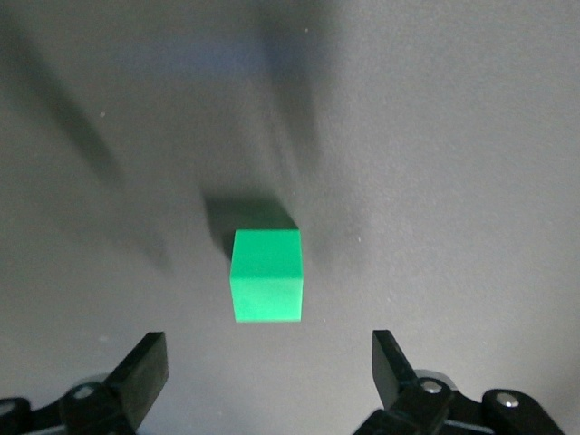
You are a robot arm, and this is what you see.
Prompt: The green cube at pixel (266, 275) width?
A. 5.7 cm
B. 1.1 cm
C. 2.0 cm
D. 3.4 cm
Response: D.

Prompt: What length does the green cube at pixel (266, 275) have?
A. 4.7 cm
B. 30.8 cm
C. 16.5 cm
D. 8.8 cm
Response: A.

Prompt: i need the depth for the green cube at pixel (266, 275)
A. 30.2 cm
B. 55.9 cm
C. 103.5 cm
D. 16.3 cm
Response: D.

